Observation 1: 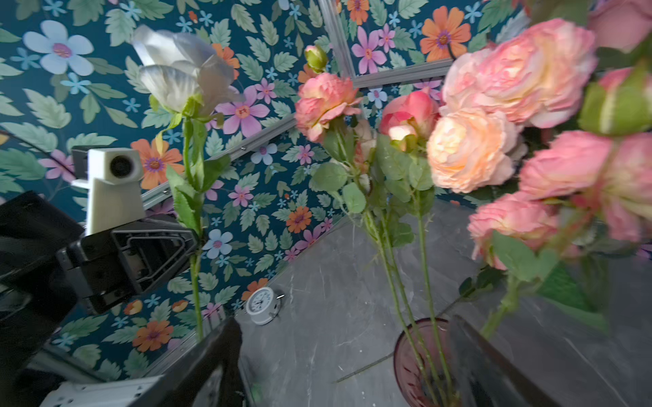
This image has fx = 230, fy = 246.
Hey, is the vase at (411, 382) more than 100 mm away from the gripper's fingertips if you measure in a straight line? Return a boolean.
True
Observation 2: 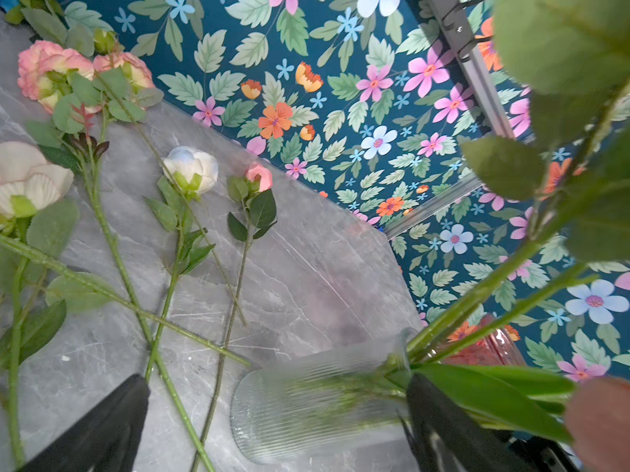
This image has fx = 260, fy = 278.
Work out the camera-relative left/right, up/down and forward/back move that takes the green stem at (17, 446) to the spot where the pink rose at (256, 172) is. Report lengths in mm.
131 mm right / 240 mm up / 297 mm forward.
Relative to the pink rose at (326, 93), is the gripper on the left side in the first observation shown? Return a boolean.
False
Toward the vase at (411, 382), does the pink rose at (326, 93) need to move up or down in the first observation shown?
Down.
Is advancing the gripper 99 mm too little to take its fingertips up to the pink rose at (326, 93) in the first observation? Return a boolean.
True
